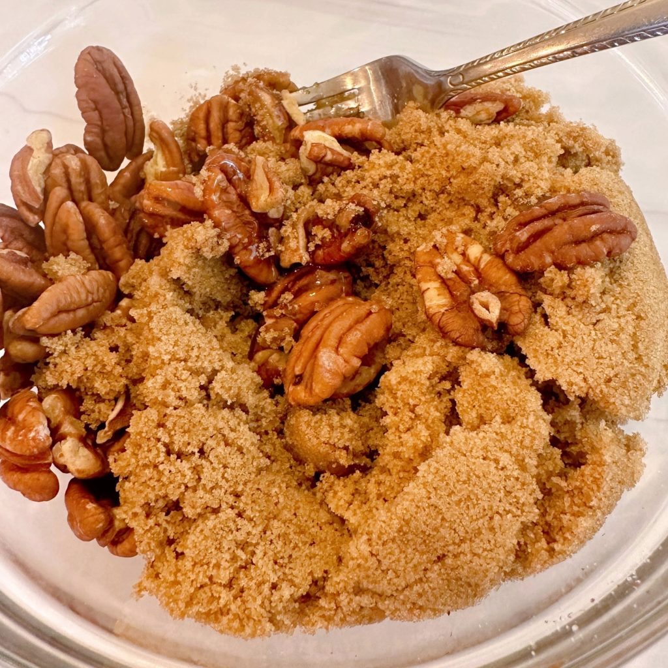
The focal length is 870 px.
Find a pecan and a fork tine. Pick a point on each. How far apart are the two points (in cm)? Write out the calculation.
Pecan: pixel (565, 233), depth ~ 18.9 cm
Fork tine: pixel (334, 109), depth ~ 23.3 cm
Gap in the image plane ~ 6.3 cm
Depth gap = 23.3 - 18.9 = 4.4 cm
Total distance = sqrt(gap in the image plane**2 + depth gap**2) = sqrt(6.3**2 + 4.4**2) = 7.7 cm
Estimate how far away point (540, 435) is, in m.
0.183
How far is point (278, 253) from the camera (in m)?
0.209
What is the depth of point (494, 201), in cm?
20.6
